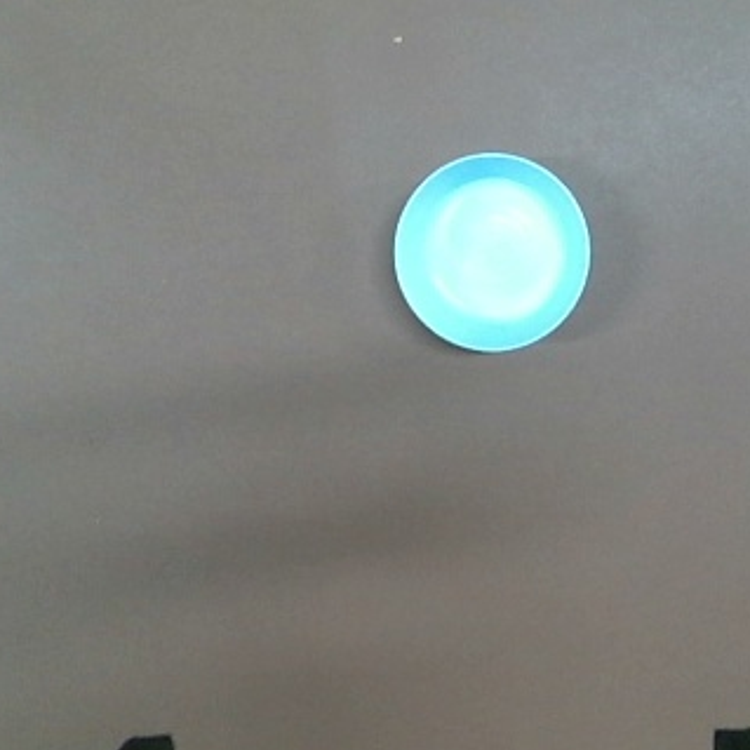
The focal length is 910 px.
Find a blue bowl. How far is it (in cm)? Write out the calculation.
Position in the image: (490, 257)
Edge pixels: (492, 153), (492, 353)
Apparent size = 353 − 153 = 200 px
Physical size ≈ 12.6 cm
Depth = focal length × physical size ÷ apparent size = 910 × 12.6 ÷ 200 = 57.3 cm
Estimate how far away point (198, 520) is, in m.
0.65
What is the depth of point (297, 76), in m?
0.58
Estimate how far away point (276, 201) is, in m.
0.60
